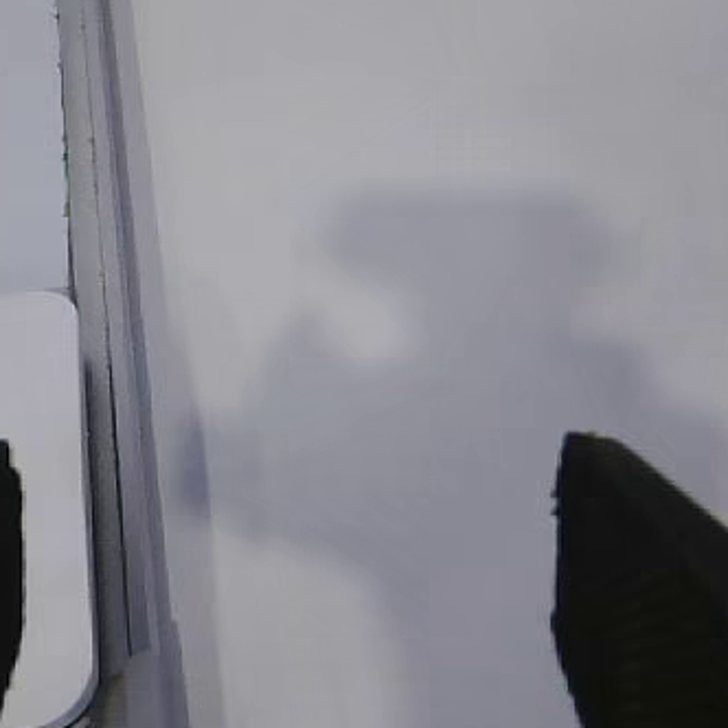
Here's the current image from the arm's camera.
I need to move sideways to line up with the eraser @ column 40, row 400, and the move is 6.6 cm to the left.
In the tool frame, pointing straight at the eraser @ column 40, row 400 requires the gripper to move down.
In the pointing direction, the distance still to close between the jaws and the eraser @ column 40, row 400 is 16.7 cm.
